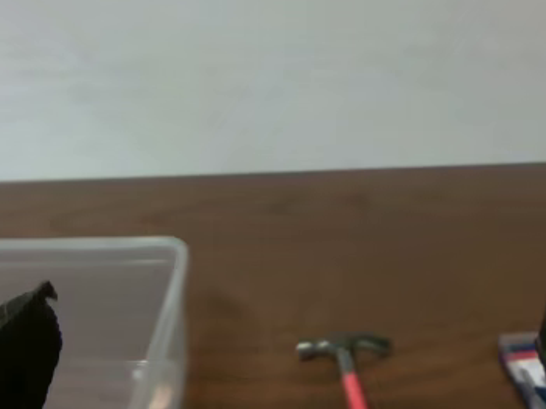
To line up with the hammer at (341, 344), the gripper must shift right.
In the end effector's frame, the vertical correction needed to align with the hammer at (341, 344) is 208 millimeters down.
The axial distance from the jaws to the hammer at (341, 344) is 200 millimeters.
